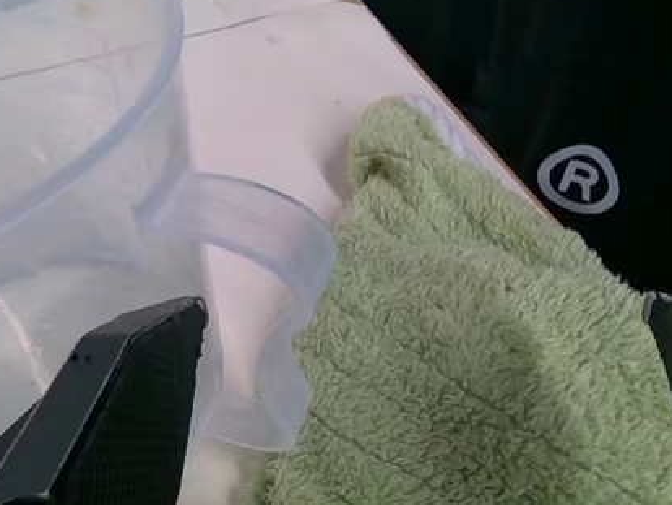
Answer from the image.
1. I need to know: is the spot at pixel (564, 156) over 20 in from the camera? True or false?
false
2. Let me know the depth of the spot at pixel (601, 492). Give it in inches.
4.3 in
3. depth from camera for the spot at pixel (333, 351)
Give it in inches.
5.2 in
